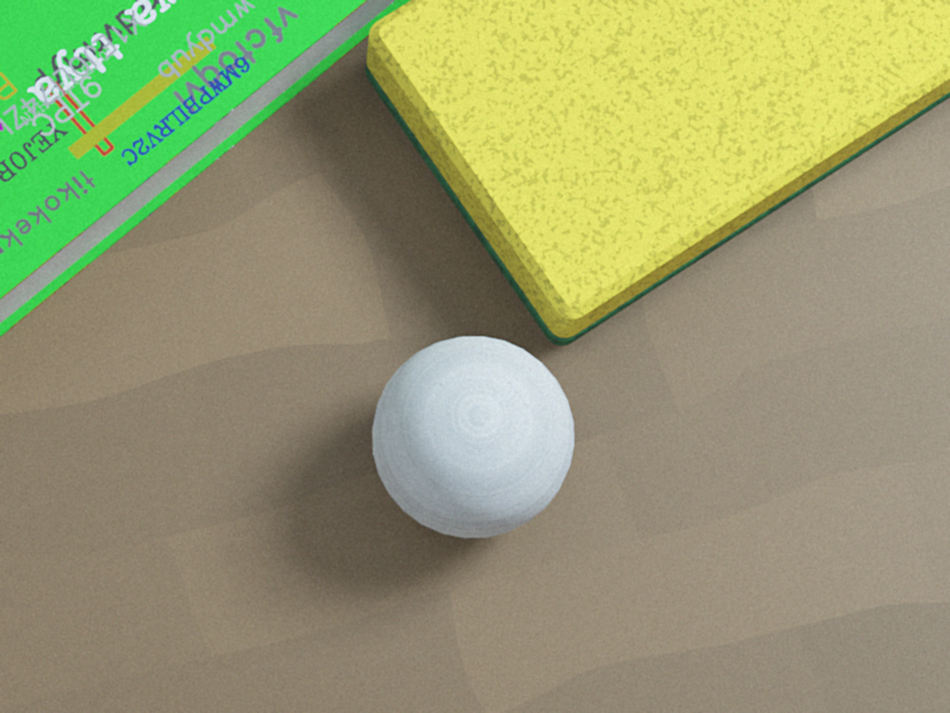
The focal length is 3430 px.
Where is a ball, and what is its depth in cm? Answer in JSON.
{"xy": [472, 437], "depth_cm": 65.6}
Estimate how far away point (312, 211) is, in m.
0.705
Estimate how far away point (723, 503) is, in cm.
69.6
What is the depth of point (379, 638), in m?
0.685
